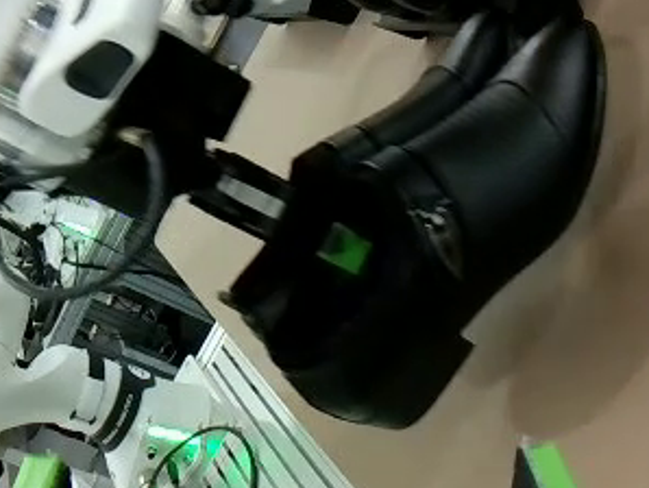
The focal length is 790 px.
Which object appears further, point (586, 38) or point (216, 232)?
point (216, 232)

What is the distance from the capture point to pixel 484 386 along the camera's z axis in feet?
1.770

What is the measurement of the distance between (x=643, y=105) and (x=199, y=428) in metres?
0.773

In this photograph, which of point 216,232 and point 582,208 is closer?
point 582,208

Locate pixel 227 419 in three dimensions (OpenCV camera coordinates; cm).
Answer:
(-13.4, 24.6, 108.3)

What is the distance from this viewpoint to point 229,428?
3.362 feet

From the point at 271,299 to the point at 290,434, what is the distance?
1.830 feet

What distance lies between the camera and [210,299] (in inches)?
38.07

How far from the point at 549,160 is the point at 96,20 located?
24.7 cm

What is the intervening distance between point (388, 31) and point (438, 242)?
0.536m

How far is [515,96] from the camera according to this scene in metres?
0.434

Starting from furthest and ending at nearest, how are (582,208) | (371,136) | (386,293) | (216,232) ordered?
(216,232) > (582,208) > (371,136) > (386,293)

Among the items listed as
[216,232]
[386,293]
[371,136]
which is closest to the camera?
[386,293]

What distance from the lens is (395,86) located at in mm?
819

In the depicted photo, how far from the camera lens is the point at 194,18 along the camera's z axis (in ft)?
1.247

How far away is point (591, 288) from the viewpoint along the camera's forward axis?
497 mm

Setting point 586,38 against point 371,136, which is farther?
point 371,136

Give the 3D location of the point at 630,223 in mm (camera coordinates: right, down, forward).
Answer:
(201, -14, 492)

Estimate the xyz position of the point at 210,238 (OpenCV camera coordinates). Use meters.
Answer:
(-0.153, -0.007, 1.049)

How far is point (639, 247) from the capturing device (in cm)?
47.9

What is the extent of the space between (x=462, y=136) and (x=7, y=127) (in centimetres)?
23.9

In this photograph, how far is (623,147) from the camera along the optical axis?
20.61 inches

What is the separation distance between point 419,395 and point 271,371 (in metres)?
0.356
